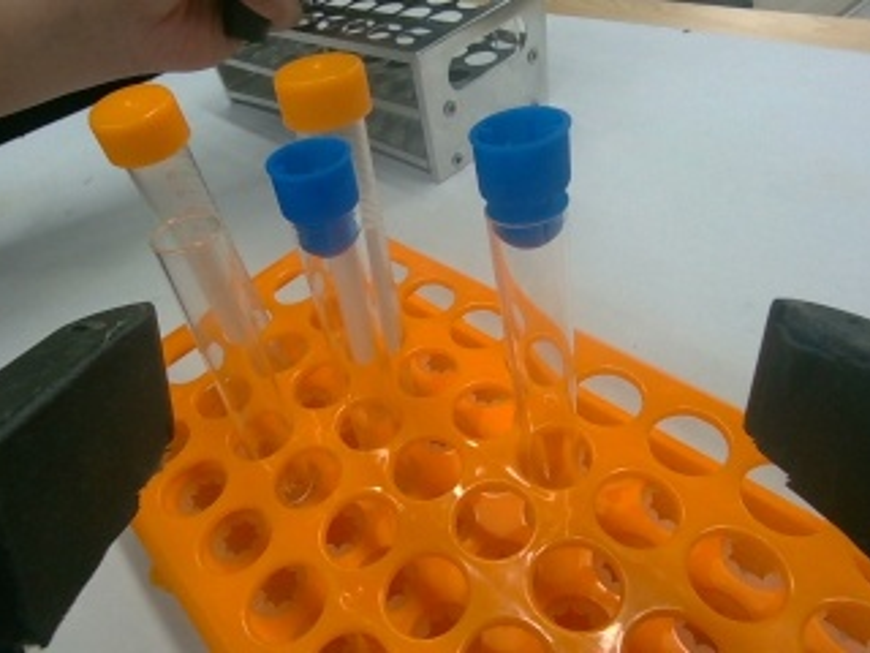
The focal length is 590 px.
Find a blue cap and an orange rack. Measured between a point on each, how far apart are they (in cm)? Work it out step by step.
Blue cap: pixel (308, 164), depth ~ 11.4 cm
Orange rack: pixel (362, 537), depth ~ 15.0 cm
Gap in the image plane ~ 8.5 cm
Depth gap = 15.0 - 11.4 = 3.6 cm
Straight-line distance = sqrt(gap in the image plane**2 + depth gap**2) = sqrt(8.5**2 + 3.6**2) = 9.2 cm
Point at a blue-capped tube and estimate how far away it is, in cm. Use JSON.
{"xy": [517, 137], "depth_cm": 9.9}
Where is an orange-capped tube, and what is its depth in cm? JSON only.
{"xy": [322, 82], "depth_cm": 12.7}
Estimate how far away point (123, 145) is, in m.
0.137
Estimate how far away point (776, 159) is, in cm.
29.1
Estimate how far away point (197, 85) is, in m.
0.520
